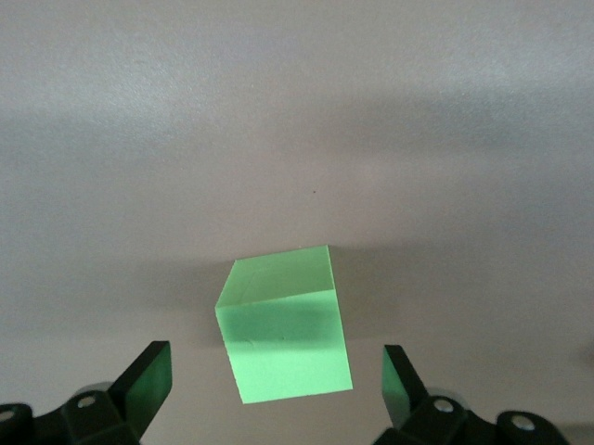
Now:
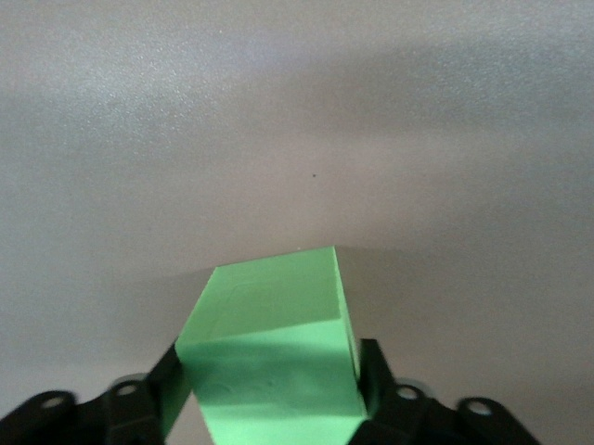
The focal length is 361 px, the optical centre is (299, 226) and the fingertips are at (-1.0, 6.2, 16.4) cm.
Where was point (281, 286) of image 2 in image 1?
[288, 271]
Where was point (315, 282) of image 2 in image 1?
[314, 267]
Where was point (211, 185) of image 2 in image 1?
[235, 196]
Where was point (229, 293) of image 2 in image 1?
[250, 276]
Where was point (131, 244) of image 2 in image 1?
[169, 238]
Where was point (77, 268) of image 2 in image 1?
[123, 256]
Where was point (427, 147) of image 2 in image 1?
[413, 170]
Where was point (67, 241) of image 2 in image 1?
[117, 234]
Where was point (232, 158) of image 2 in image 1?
[253, 176]
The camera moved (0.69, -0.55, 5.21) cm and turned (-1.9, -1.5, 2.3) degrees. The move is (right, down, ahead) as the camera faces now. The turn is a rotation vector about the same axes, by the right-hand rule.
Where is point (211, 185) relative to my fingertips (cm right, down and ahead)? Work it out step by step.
Same point in image 1: (235, 196)
Lens distortion: small
Without the rotation = (235, 196) rotated by (1.9, 1.5, -2.3) degrees = (243, 186)
Shift in x = 243 - 211 = 32 px
Pixels from centre = 243 - 299 = -56 px
Depth = (focal length × move right - pixels from centre × move ahead) / shift = (361 × 0.69 - (-56) × 5.21) / 32 = (249.09 - (-291.76)) / 32 = 540.85 / 32 = 16.9 cm
Right of the camera = (x - centre x) × depth / focal length = (211 - 299) × 16.9 / 361 = -4.1 cm
Down from the camera = (y - centre y) × depth / focal length = (185 - 226) × 16.9 / 361 = -1.9 cm
Offset = (right, down, depth) - fingertips = (-4.1, -1.9, 16.9) - (-1.0, 6.2, 16.4) = (-3.1, -8.1, 0.5) cm
Between the fingers? no
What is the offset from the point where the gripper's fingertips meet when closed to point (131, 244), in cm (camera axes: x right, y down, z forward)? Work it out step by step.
Same point in image 1: (169, 238)
Lens distortion: small
Without the rotation = (169, 238) rotated by (1.9, 1.5, -2.3) degrees = (180, 231)
Shift in x = 180 - 131 = 49 px
Pixels from centre = 180 - 299 = -119 px
Depth = (focal length × move right - pixels from centre × move ahead) / shift = (361 × 0.69 - (-119) × 5.21) / 49 = (249.09 - (-619.99)) / 49 = 869.08 / 49 = 17.7 cm
Right of the camera = (x - centre x) × depth / focal length = (131 - 299) × 17.7 / 361 = -8.2 cm
Down from the camera = (y - centre y) × depth / focal length = (244 - 226) × 17.7 / 361 = 0.9 cm
Offset = (right, down, depth) - fingertips = (-8.2, 0.9, 17.7) - (-1.0, 6.2, 16.4) = (-7.2, -5.3, 1.3) cm
Between the fingers? no
